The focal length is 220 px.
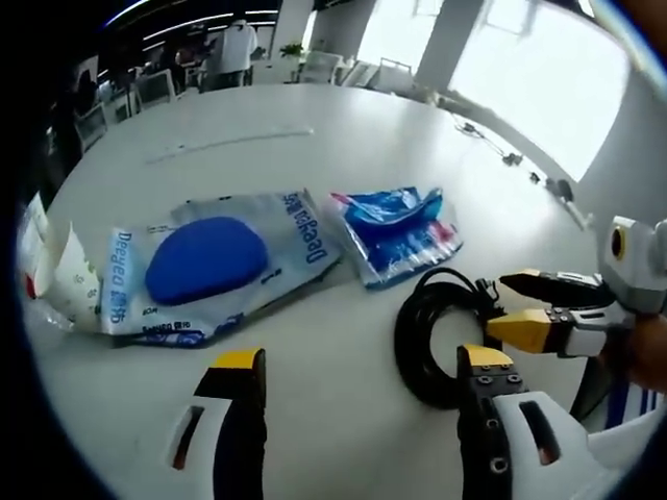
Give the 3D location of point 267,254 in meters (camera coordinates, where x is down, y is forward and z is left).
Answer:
(-0.002, 0.165, 0.069)

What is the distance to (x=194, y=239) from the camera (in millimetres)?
149

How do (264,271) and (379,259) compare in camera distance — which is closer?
(264,271)

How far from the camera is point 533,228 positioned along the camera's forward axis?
0.348 metres

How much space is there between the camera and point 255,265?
15.4cm

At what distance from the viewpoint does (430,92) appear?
1.466 m

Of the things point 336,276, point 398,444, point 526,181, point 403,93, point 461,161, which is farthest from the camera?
point 403,93

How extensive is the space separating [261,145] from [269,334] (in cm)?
28.4

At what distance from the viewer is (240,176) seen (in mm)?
230

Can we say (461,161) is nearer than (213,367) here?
No

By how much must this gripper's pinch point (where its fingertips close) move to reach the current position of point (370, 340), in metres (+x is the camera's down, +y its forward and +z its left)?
(0.009, 0.027, -0.014)

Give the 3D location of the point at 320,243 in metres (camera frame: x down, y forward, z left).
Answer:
(-0.010, 0.167, 0.026)

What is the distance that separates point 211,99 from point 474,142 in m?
0.936

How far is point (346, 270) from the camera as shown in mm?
183

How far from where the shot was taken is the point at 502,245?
0.270 meters

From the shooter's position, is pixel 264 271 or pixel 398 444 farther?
pixel 264 271

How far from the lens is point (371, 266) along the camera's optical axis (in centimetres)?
16.9

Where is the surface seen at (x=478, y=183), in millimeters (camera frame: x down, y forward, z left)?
(-150, 386, -254)

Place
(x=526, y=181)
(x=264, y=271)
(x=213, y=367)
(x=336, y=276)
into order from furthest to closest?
(x=526, y=181), (x=336, y=276), (x=264, y=271), (x=213, y=367)

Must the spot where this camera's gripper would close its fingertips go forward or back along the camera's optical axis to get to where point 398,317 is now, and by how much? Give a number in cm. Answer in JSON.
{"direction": "forward", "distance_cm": 3.9}

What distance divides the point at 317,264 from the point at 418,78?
3085 mm

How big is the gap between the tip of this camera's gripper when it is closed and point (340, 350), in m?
0.023

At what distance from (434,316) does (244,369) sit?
14.0cm

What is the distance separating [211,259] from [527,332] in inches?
9.11

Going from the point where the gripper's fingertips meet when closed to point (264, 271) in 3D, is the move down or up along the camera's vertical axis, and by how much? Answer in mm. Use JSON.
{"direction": "up", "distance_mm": 40}

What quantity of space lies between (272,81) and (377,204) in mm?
3031

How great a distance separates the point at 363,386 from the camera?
0.128 metres
